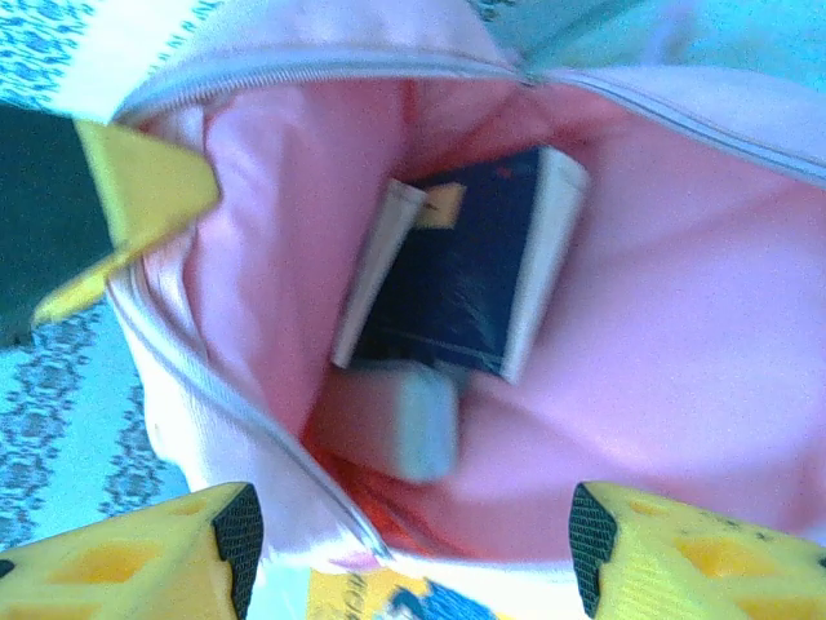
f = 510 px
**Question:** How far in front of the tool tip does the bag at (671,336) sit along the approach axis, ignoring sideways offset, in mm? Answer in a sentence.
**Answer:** Counting only the direction the gripper points, the bag at (671,336) is ahead of the jaw tips by 137 millimeters.

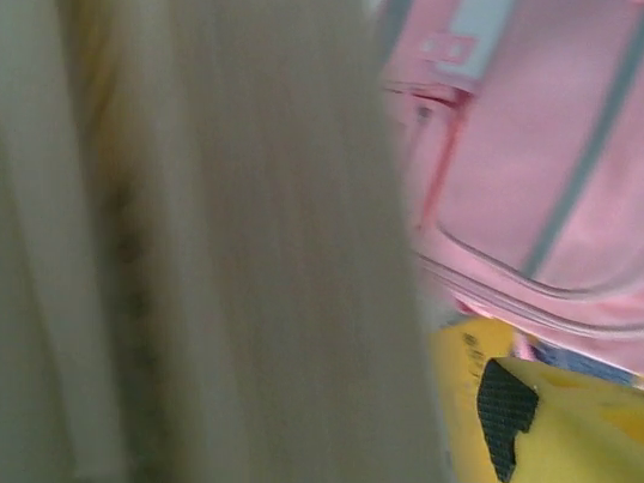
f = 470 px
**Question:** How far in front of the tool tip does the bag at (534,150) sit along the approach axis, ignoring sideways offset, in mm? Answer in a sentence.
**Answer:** Counting only the direction the gripper points, the bag at (534,150) is ahead of the jaw tips by 219 millimeters.

